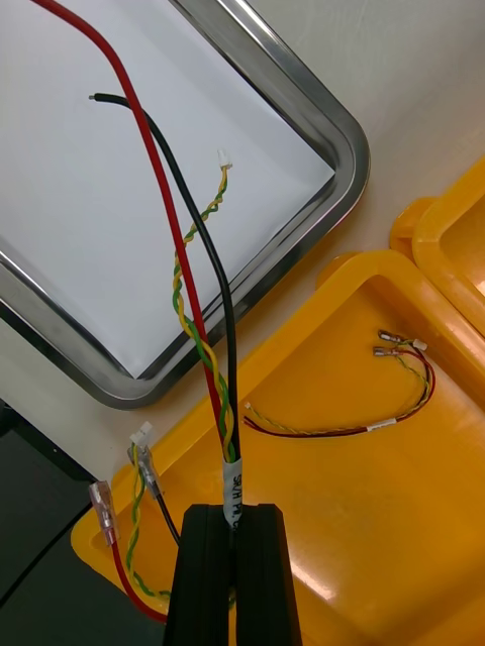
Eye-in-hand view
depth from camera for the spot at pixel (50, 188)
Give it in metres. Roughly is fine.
Depth: 0.29 m.
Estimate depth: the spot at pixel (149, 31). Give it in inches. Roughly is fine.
10 in or so.
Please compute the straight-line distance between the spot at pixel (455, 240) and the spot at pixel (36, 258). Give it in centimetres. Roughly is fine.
That's roughly 31 cm.
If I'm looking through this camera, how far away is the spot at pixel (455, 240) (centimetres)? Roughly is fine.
Approximately 28 cm.
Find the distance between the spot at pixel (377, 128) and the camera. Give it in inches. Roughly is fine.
The camera is 10 in from the spot at pixel (377, 128).
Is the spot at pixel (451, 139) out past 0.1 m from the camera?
yes
